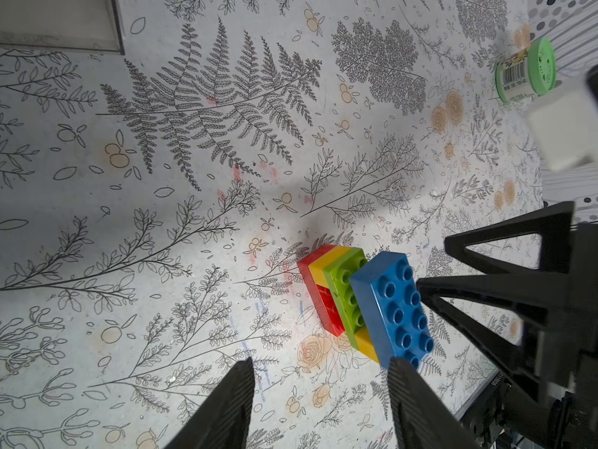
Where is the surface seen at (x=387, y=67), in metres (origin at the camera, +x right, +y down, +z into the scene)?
(0.092, -0.152, 0.255)

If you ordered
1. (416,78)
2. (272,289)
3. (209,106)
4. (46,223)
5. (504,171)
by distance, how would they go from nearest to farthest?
(46,223), (209,106), (272,289), (416,78), (504,171)

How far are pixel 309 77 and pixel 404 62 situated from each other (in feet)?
0.421

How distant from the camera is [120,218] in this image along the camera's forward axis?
0.154 meters

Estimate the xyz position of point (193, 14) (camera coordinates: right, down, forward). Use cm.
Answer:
(-6.8, -12.8, 17.2)

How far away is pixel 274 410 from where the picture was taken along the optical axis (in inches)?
7.80

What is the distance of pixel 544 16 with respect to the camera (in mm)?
449

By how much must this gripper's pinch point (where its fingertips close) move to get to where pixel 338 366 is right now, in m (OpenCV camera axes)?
(0.029, 0.069, 0.132)

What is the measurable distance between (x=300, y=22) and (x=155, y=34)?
110 mm

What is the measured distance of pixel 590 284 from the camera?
0.099m

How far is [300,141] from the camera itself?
0.685ft

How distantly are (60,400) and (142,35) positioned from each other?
196 mm

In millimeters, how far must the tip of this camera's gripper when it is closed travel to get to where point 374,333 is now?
65

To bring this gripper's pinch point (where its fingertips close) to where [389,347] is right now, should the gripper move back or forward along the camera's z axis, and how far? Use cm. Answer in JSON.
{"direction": "forward", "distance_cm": 4.5}

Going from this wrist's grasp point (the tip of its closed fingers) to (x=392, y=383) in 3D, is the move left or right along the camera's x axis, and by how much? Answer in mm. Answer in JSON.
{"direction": "right", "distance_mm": 26}

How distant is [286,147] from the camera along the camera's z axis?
0.202 metres

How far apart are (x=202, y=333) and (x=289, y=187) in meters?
0.116

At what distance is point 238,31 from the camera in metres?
0.185

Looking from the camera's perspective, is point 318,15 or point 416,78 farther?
point 416,78

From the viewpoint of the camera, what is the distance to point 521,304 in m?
0.113

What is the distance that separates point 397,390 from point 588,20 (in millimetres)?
690

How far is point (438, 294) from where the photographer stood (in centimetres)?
15.4

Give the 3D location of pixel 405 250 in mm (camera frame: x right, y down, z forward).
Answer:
(118, 27, 269)

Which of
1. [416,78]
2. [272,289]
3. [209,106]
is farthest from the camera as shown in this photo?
[416,78]

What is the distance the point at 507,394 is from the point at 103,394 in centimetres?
48.1

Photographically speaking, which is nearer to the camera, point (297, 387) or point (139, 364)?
point (139, 364)

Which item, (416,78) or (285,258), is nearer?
(285,258)
